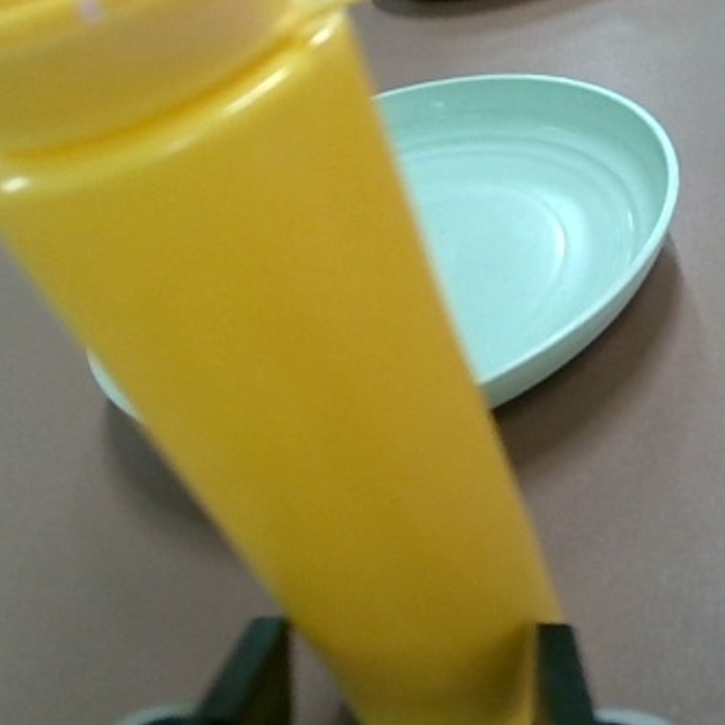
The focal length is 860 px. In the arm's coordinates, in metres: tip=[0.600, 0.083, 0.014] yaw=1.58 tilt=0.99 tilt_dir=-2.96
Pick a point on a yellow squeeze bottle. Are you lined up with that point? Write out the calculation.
Yellow squeeze bottle: pixel (177, 157)
Spot straight below the gripper: (418, 669)
Gap right in the image: about 0.010 m (measured parallel to the ground, though from here the point appears left of the landing spot)
Gap up in the image: about -0.005 m (measured parallel to the ground, though from here the point appears above the landing spot)
Image right, in the arm's axes = (cos(yaw), sin(yaw)) = (cos(1.58), sin(1.58)) = (-0.009, 1.000)
Image up, in the arm's axes = (-sin(yaw), cos(yaw)) = (-1.000, -0.009)
Move = gap right * image right + gap up * image up = 0.010 * (-0.009, 1.000) + (-0.005) * (-1.000, -0.009) = (0.005, 0.010) m
Goal = tip + move = (0.600, 0.083) + (0.005, 0.010) = (0.605, 0.093) m
Length of the move = sqrt(0.005^2 + 0.010^2) = 0.011 m
Lined up (within 0.02 m)? 0.011 < 0.02, so yes
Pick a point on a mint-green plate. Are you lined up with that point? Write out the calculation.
Mint-green plate: pixel (540, 177)
Spot straight below the gripper: (418, 669)
Gap right in the image: about 0.036 m
Gap up in the image: about 0.194 m
Image right, in the arm's axes = (cos(yaw), sin(yaw)) = (cos(1.58), sin(1.58)) = (-0.009, 1.000)
Image up, in the arm's axes = (-sin(yaw), cos(yaw)) = (-1.000, -0.009)
Move = gap right * image right + gap up * image up = 0.036 * (-0.009, 1.000) + 0.194 * (-1.000, -0.009) = (-0.194, 0.034) m
Goal = tip + move = (0.600, 0.083) + (-0.194, 0.034) = (0.406, 0.117) m
Length of the move = sqrt((-0.194)^2 + 0.034^2) = 0.197 m
Lined up (within 0.02 m)? 0.197 >= 0.02, so no
